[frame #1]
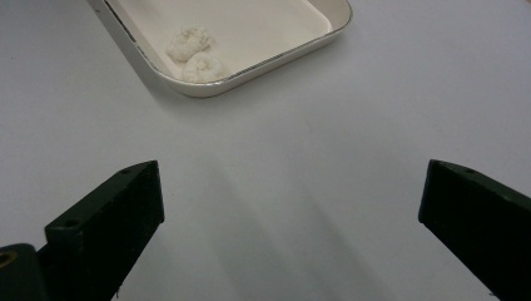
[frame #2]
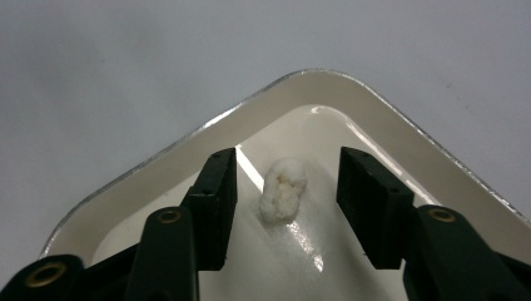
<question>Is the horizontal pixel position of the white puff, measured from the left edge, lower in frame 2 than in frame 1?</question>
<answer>no</answer>
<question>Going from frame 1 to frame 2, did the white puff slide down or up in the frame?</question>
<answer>down</answer>
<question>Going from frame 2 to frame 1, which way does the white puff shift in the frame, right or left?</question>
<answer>left</answer>
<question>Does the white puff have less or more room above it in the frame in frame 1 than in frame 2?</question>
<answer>less</answer>
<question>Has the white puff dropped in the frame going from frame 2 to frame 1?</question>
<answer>no</answer>
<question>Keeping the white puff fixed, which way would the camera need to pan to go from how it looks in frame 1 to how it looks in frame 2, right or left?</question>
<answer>left</answer>
